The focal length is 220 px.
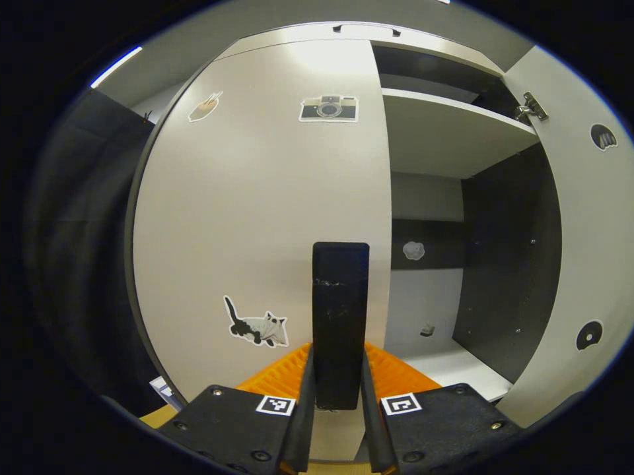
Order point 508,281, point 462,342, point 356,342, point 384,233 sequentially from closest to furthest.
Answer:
point 356,342 < point 384,233 < point 508,281 < point 462,342

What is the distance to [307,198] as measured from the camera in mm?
156

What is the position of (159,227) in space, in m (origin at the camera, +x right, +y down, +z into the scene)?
(-0.156, -0.011, 0.166)

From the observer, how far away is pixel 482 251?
33.2 cm

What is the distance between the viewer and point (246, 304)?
15.5 centimetres

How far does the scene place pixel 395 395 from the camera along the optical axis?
0.208 ft

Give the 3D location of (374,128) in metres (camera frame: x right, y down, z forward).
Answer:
(0.047, -0.107, 0.156)

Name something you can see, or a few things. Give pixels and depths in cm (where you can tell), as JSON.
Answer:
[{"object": "shelves", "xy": [445, 132], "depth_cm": 20.7}, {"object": "handle", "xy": [366, 28]}]

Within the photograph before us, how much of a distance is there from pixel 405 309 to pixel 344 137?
433mm

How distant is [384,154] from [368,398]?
7.24 inches

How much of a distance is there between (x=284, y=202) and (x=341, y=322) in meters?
0.10

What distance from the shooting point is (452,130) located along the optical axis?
0.20 m

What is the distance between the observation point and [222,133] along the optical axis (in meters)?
0.17

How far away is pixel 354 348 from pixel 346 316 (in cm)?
2.5

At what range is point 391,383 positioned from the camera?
75 millimetres

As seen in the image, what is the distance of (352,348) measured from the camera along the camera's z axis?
10.8 cm

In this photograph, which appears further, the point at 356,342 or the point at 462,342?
the point at 462,342

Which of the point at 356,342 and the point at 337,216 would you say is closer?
the point at 356,342
